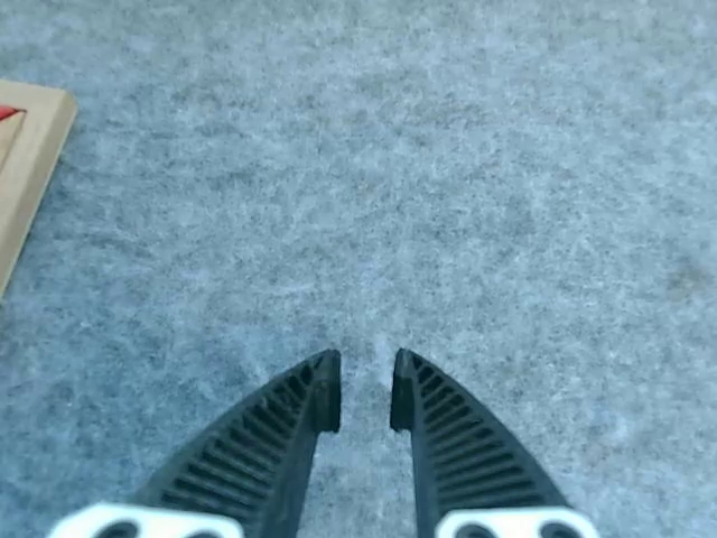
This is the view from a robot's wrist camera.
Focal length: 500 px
- What's the camera-distance offset of the spot at pixel (156, 65) beyond the spot at pixel (364, 476)? In centimeters, please. Answer in a sentence.
- Depth difference is 4.0 centimeters.
- What's the camera-distance offset of the spot at pixel (511, 214) beyond the spot at pixel (266, 461)? In centimeters, please. Answer in a sentence.
- Depth difference is 8.5 centimeters.
- How far are the spot at pixel (19, 387) and the spot at pixel (633, 413) from each other? In centimeters, please. Tell me briefly.
- ~18.4 centimeters
- What's the distance to the spot at pixel (633, 413) from the camera position? In centimeters, please. Answer in a sentence.
- That's 15.4 centimeters.
- Report the depth value at the spot at pixel (65, 287). In centimeters, please. Tell me briefly.
- 15.9 centimeters, roughly.
- What's the z-distance of the spot at pixel (19, 387) from the camera? In centimeters, please. Tell me briefly.
- Roughly 14.9 centimeters.
- need distance the spot at pixel (364, 476) to the spot at pixel (266, 461)
In centimeters, please. Answer in a sentence.
- The distance is about 6.6 centimeters.
